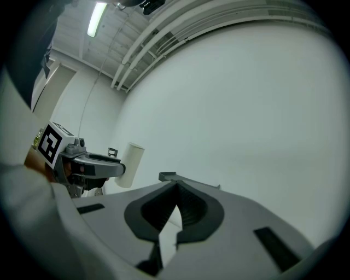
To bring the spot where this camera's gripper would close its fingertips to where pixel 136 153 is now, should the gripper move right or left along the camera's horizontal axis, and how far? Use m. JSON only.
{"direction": "left", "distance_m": 0.079}

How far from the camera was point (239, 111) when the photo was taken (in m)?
0.233

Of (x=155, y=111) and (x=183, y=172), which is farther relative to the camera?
(x=155, y=111)

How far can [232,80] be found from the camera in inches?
10.60

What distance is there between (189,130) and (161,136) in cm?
17.1

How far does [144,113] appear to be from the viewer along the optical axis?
2.216 feet

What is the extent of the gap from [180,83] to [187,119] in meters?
0.305

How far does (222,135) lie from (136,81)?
2070mm

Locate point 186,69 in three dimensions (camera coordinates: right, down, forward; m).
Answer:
(0.078, -0.518, 0.498)

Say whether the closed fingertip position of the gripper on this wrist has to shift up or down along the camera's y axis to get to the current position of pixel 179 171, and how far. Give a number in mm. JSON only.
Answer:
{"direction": "down", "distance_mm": 71}

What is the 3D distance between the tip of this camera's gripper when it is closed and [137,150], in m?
0.103

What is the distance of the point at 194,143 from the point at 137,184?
1.471ft

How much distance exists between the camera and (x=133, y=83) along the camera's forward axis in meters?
1.523

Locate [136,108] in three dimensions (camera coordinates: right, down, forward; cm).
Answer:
(-46.9, -36.3, 88.4)

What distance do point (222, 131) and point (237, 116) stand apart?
0.073 meters

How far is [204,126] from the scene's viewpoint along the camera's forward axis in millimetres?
303

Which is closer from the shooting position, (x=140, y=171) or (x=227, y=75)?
(x=227, y=75)

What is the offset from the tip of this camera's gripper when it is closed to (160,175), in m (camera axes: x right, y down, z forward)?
(-0.042, 0.055, 0.136)

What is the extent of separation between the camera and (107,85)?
1.585 metres

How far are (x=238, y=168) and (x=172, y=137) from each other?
0.289m

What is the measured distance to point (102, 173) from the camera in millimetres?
109

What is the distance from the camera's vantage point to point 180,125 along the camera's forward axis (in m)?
0.377

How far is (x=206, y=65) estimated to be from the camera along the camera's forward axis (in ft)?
1.266

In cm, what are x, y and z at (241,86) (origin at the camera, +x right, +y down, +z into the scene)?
(25.6, -21.1, 24.2)

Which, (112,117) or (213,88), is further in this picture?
(112,117)

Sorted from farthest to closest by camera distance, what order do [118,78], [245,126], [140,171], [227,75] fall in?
[118,78] > [140,171] > [227,75] > [245,126]

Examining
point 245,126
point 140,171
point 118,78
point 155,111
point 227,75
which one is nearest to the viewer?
point 245,126
